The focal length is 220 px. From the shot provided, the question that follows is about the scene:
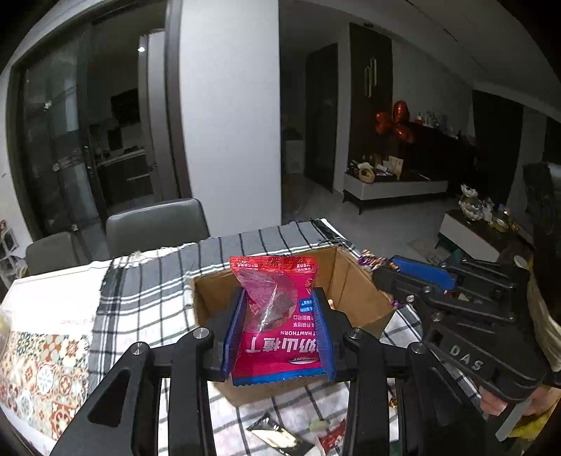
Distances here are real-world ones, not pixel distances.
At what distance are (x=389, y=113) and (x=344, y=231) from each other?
1681mm

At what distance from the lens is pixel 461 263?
0.408 feet

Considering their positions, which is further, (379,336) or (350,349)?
(379,336)

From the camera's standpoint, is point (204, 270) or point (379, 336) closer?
point (379, 336)

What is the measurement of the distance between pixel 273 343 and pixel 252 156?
4.362 ft

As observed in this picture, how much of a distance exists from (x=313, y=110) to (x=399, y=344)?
130.85 inches

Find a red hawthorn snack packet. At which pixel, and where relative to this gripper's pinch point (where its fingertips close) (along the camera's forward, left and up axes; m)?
(276, 316), offset (-0.024, 0.000, -0.005)

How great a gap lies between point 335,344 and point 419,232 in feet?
8.09

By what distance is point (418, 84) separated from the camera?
1.97m

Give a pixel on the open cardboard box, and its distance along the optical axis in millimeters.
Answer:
[354, 276], 314 millimeters

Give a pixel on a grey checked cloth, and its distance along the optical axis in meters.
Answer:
[147,281], 0.477 meters

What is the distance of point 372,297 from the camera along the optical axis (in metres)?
0.28

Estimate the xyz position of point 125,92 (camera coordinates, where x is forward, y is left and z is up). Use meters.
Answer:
(2.060, 2.300, 2.205)

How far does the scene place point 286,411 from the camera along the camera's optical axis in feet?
0.81

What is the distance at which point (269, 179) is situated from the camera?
55.63 inches

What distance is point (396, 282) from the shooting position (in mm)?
128

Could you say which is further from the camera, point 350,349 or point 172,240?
point 172,240

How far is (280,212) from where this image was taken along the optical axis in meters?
1.58

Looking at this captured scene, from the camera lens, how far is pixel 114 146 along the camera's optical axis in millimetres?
2572

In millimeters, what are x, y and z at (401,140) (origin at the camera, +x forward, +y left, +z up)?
(2022, -1437, 1147)
